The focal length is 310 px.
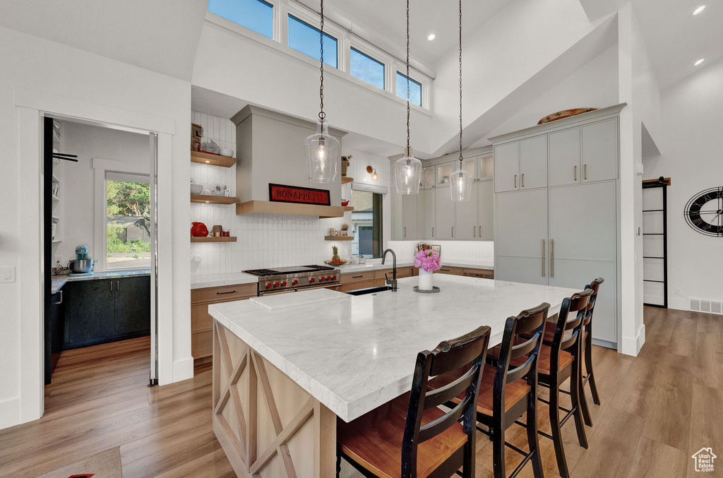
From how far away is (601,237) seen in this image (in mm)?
3561

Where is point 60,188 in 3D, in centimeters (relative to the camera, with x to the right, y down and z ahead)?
(-368, -62, 384)

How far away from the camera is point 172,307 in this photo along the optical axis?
281 centimetres

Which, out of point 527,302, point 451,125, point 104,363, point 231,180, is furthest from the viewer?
point 451,125

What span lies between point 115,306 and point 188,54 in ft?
9.90

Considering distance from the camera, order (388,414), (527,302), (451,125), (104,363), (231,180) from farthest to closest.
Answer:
(451,125) → (231,180) → (104,363) → (527,302) → (388,414)

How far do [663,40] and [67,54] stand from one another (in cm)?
638

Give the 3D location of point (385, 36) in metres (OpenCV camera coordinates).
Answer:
(0.36, -3.01, 4.67)

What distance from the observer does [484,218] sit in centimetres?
497

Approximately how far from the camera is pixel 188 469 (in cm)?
174

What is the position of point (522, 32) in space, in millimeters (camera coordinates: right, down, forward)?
(2153, -2773, 4219)

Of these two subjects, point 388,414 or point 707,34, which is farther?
point 707,34

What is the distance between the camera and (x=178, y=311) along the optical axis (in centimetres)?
285

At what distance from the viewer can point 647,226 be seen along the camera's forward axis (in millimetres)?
5672

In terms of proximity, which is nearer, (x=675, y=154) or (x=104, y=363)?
(x=104, y=363)

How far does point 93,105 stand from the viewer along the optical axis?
2396 mm

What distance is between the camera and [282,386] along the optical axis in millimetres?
1316

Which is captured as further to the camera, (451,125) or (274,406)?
(451,125)

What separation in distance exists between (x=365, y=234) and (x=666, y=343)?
419cm

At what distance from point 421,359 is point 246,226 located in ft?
11.7

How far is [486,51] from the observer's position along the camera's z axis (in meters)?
4.67

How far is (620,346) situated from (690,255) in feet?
10.8

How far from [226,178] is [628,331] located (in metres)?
4.90
